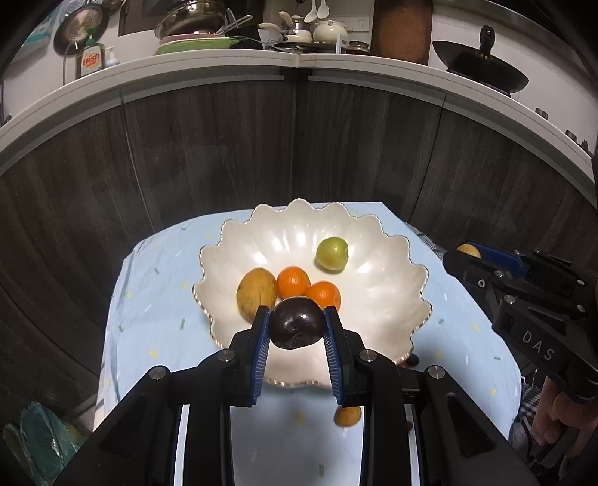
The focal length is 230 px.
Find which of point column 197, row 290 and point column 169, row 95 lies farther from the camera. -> point column 169, row 95
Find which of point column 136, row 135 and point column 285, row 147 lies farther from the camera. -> point column 285, row 147
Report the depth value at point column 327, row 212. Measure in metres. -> 0.364
